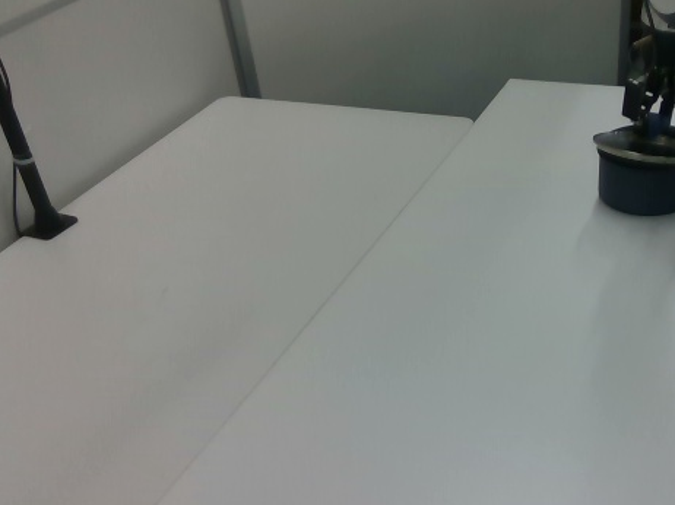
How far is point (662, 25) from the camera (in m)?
1.257
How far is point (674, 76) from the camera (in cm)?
134.1
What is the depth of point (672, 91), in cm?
137.2
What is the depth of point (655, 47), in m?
1.289
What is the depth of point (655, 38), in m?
1.291
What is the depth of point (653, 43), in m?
1.287
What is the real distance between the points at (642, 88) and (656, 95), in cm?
4.2
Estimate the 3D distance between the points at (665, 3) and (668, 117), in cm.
31.3
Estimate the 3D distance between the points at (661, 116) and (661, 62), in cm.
13.8
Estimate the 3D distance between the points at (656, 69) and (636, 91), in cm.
4.5
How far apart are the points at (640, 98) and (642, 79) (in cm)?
2.7
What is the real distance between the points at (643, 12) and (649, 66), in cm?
7.7
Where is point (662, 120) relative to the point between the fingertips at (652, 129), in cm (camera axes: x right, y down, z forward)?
1.9, -1.7, 1.4
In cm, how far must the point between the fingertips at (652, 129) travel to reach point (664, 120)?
2.9
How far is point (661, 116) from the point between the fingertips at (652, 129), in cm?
3.1
